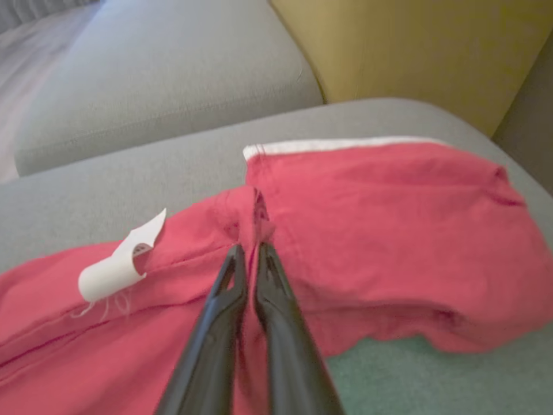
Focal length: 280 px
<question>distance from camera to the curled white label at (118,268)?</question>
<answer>140 mm.</answer>
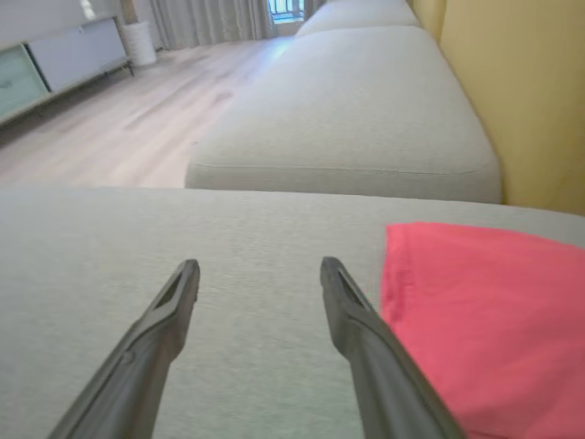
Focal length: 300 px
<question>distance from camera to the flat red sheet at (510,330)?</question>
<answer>183 mm.</answer>
